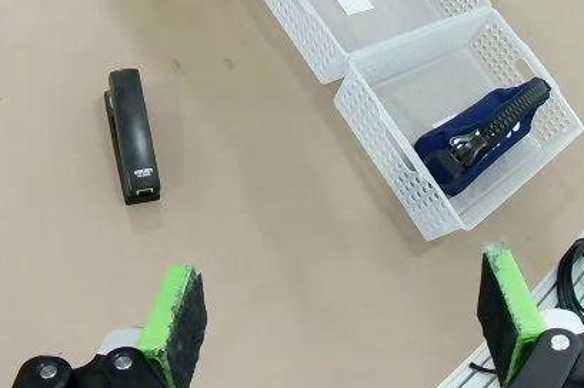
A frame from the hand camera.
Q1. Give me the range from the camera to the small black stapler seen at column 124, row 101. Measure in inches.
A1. 16.9

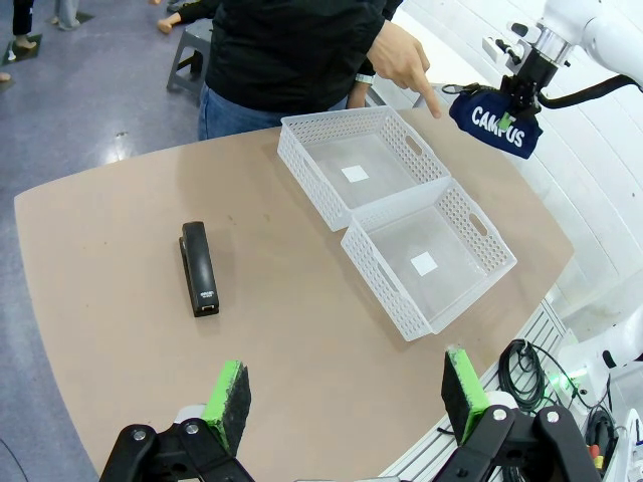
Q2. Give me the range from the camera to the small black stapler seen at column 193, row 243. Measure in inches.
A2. 16.9

